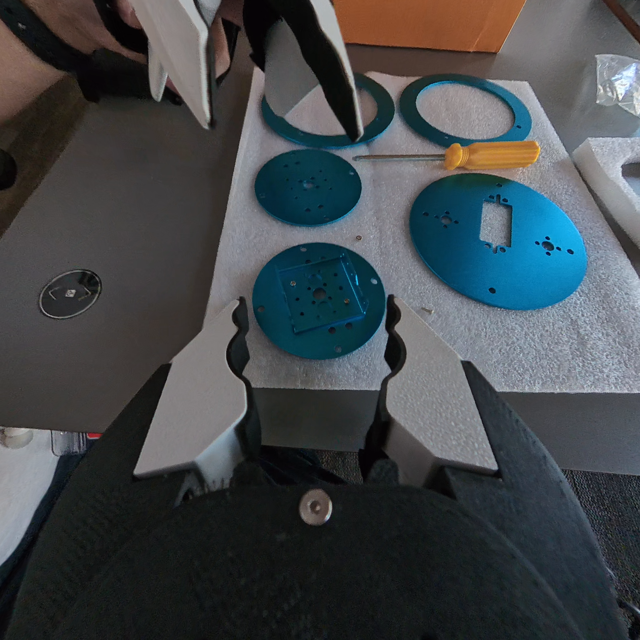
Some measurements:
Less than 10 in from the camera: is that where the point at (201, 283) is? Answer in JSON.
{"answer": true}
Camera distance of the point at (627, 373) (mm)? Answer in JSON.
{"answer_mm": 152}
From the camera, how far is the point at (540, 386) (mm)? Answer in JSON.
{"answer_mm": 148}
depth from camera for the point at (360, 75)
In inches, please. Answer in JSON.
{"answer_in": 10.4}
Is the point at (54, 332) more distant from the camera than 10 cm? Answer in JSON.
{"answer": true}
